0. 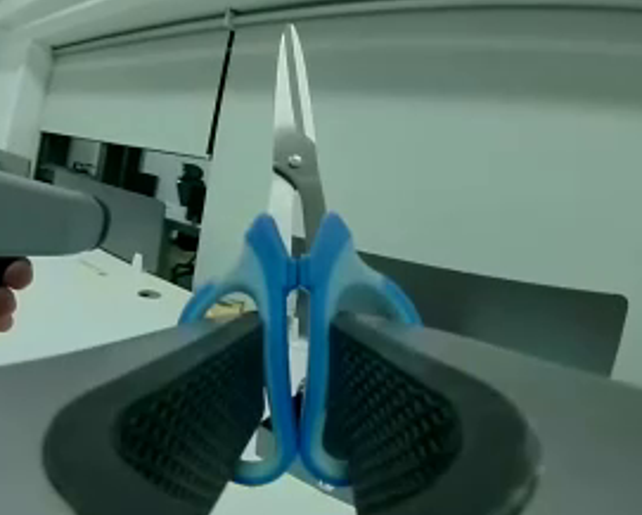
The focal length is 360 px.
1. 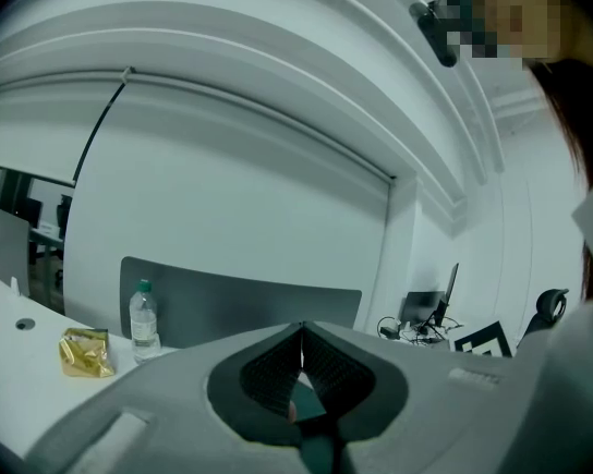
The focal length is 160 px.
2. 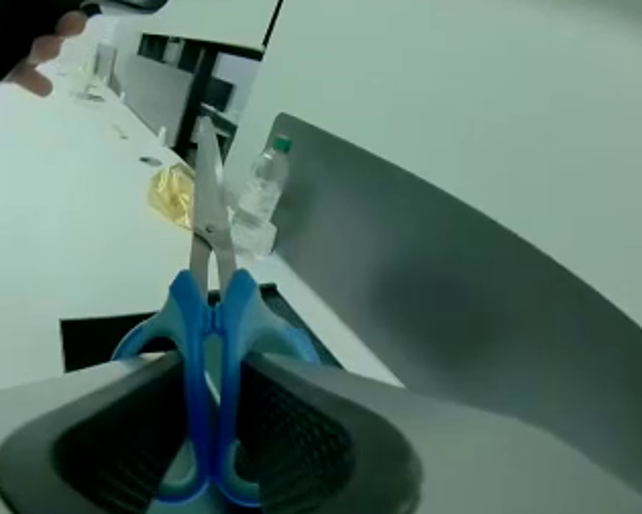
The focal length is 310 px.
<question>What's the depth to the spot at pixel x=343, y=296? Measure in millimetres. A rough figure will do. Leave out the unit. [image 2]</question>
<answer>514</answer>
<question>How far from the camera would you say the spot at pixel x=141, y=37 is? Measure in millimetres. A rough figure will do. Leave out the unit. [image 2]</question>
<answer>1809</answer>
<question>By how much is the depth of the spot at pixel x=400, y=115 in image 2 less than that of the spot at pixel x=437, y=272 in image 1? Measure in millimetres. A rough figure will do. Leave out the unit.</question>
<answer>504</answer>
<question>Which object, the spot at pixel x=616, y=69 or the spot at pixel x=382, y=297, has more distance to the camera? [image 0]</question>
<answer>spot at pixel x=616, y=69</answer>
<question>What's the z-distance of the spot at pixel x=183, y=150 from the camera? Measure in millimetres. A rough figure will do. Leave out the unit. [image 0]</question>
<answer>1419</answer>
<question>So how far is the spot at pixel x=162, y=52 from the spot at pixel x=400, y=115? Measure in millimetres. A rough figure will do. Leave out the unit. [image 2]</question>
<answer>2349</answer>
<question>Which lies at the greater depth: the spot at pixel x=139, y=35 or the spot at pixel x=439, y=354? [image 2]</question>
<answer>spot at pixel x=139, y=35</answer>
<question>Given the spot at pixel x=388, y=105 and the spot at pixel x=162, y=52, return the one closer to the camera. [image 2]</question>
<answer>spot at pixel x=388, y=105</answer>
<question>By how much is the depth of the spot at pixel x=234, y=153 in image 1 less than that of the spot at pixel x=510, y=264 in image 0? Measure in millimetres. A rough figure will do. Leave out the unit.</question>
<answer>252</answer>
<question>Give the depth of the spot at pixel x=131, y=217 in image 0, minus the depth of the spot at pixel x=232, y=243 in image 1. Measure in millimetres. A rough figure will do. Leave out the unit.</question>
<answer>475</answer>
